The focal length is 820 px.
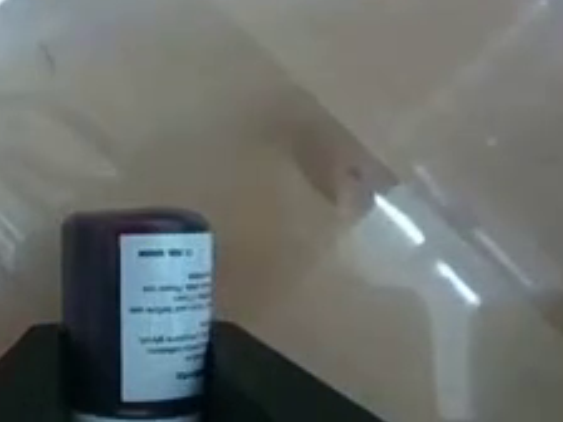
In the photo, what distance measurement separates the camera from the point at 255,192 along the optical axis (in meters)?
0.12

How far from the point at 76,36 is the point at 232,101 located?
0.03m

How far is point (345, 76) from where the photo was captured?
12.2cm

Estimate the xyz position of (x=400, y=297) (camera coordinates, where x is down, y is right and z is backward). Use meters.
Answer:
(0.012, 0.016, -0.122)

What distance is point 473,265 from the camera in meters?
0.12

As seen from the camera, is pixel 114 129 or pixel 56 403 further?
pixel 114 129

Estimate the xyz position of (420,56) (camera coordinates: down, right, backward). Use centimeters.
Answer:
(-2.1, 1.8, -12.3)

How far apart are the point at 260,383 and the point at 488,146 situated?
0.05 metres

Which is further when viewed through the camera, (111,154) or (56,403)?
(111,154)

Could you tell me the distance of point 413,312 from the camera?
0.402 ft

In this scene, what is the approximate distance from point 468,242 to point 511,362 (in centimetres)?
1.8

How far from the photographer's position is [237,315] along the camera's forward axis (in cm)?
12.0

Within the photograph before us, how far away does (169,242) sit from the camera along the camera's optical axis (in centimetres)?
9.7

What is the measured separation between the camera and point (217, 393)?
96 millimetres

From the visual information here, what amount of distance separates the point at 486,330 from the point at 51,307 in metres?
0.06

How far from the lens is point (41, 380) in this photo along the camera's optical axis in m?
0.09

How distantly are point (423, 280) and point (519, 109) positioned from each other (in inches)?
1.06

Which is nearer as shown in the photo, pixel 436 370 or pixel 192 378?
pixel 192 378

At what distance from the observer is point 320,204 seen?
0.12m

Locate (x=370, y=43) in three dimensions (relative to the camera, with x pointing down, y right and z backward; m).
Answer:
(-0.023, 0.012, -0.122)

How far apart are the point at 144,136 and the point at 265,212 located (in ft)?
0.07
